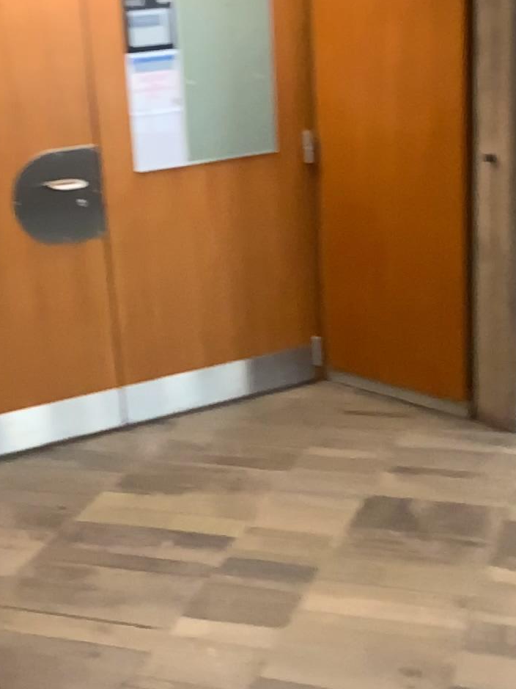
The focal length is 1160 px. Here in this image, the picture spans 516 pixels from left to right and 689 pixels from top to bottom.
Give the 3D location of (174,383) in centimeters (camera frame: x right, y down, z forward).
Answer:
(-35, 16, 481)

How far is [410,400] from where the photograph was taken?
472cm

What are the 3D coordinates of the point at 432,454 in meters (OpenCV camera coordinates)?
(0.62, 0.40, 4.23)

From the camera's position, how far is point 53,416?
4.55m

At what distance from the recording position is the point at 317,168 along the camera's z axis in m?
4.84

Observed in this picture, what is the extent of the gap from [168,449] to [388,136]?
1.46m

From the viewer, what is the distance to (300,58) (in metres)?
4.77

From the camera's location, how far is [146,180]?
4534mm

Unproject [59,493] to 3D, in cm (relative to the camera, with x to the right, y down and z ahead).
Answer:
(-71, 53, 407)

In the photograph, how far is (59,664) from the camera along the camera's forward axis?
2970 millimetres

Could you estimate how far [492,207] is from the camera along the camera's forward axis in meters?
4.22

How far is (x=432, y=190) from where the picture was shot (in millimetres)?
4383

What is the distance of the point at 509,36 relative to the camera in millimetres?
4025
